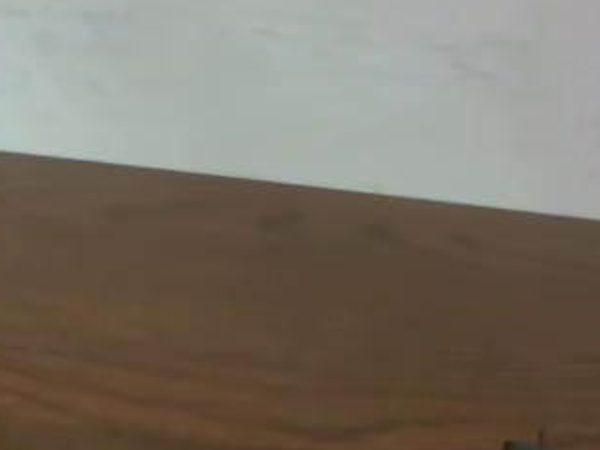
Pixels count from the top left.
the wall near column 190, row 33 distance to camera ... 563 mm
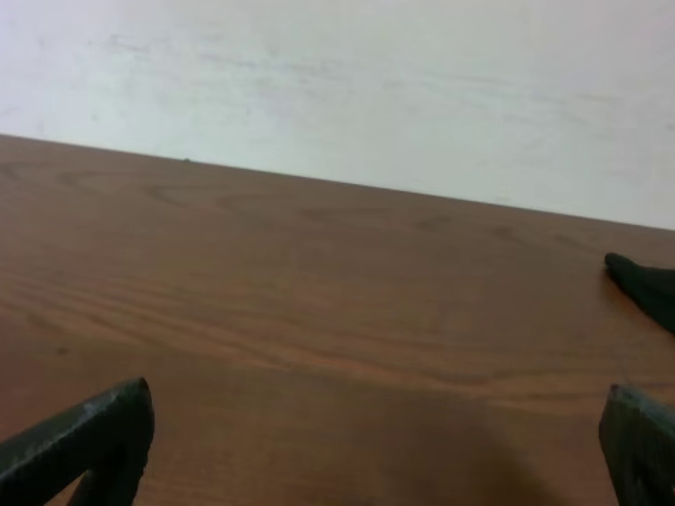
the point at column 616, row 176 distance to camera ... 546 mm
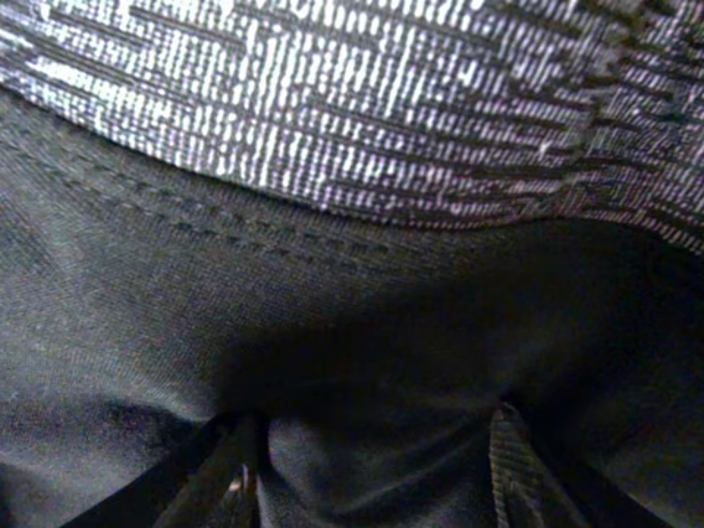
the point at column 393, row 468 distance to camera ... 96 mm
